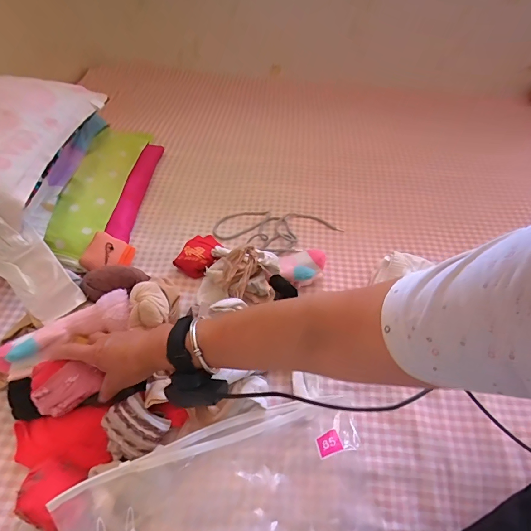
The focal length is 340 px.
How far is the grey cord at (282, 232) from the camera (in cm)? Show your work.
Endpoints: (217, 221), (343, 231)
Physical size ≈ 27.1 cm
Size in pixels = sqrt((343 - 217)^2 + (231 - 221)^2) = 126 px
Distance = focal length * physical size / size in pixels = 340 * 27.1 / 126 = 73.1 cm
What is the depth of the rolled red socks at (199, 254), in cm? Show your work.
Endpoints: (212, 235), (184, 273)
Physical size ≈ 9.2 cm
Size in pixels = sqrt((212 - 184)^2 + (273 - 235)^2) = 47 px
Distance = focal length * physical size / size in pixels = 340 * 9.2 / 47 = 66.6 cm
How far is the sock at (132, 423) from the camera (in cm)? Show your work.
Endpoints: (108, 450), (169, 420)
Physical size ≈ 8.6 cm
Size in pixels = sqrt((169 - 108)^2 + (450 - 420)^2) = 68 px
Distance = focal length * physical size / size in pixels = 340 * 8.6 / 68 = 43.0 cm
